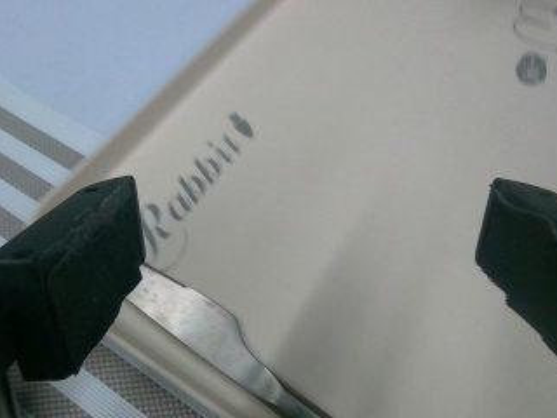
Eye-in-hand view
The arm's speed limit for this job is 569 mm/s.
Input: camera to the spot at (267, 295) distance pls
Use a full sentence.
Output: Relative to the camera, the spot at (267, 295) sits at a depth of 16.6 cm.
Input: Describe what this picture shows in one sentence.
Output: Two dark gripper fingers are open above a beige tray with printed lettering, with a flat metal utensil lying along its edge and a striped blue and grey surface beneath.
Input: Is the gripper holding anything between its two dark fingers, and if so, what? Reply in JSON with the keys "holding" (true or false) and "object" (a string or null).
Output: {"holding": false, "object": null}
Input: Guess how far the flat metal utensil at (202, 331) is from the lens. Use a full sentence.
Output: Relative to the camera, the flat metal utensil at (202, 331) sits at a depth of 15.8 cm.
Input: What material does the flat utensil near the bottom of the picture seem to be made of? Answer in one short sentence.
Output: It seems to be made of shiny, silver-coloured metal.
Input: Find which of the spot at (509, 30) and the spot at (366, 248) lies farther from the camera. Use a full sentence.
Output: In terms of distance to the camera, between the spot at (509, 30) and the spot at (366, 248) the larger belongs to the spot at (509, 30).
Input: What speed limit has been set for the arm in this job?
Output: 569 mm/s
